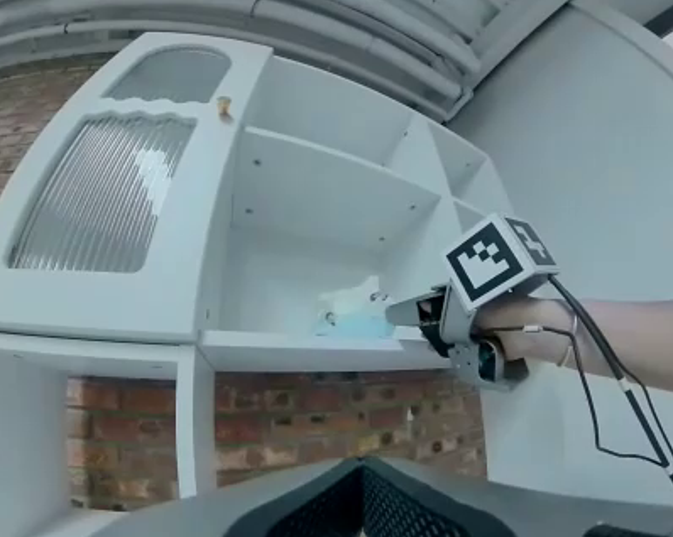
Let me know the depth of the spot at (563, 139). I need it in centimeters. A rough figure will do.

74

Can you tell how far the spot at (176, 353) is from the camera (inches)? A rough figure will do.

8

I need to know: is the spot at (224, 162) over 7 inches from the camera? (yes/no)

yes

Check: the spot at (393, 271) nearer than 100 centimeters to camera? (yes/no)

yes

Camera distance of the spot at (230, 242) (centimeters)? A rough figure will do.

54

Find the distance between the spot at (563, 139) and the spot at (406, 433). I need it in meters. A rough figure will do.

1.18

